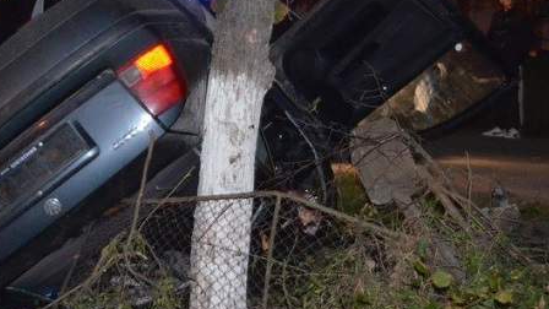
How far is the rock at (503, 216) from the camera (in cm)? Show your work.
Opposite edges: (481, 212), (520, 212)
Actual span ≈ 21.5 cm
Span in the image = 520 - 481 = 39 px
Focal length ≈ 1330 px
Depth = focal length * actual span / span in the image = 1330 * 21.5 / 39 = 733.2 cm
